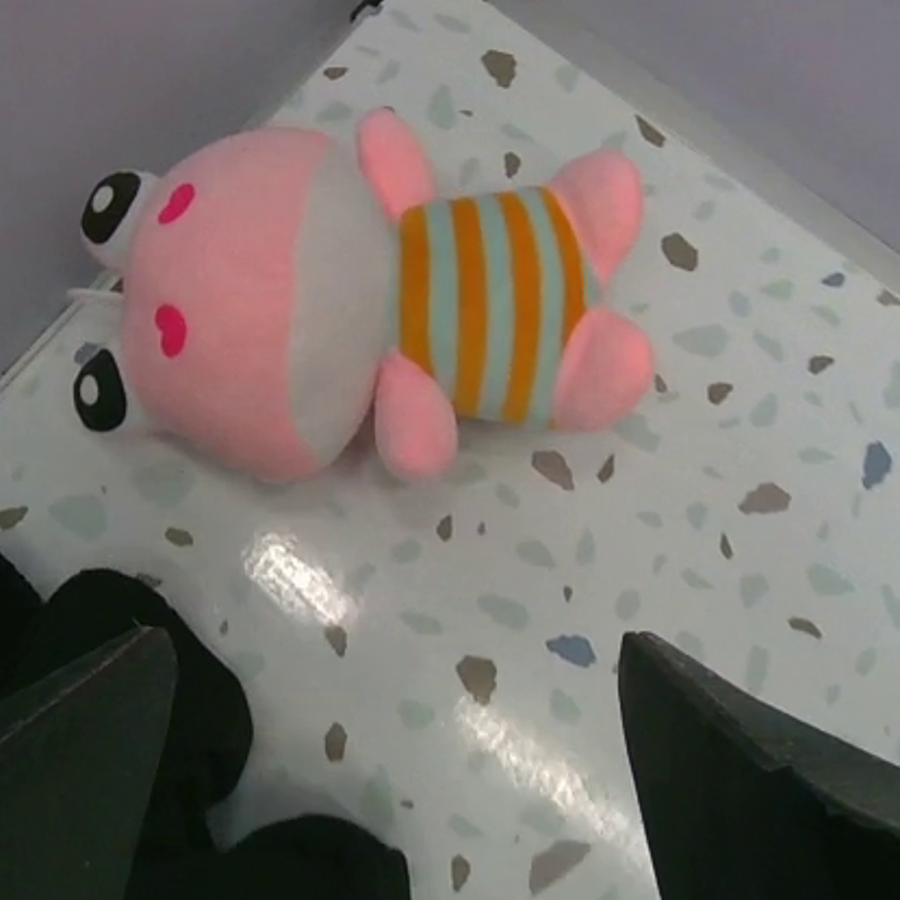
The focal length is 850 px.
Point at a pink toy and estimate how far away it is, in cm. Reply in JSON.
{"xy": [309, 293], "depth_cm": 25.6}
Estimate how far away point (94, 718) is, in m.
0.111
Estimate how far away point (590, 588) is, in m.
0.334
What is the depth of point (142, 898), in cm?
23.6
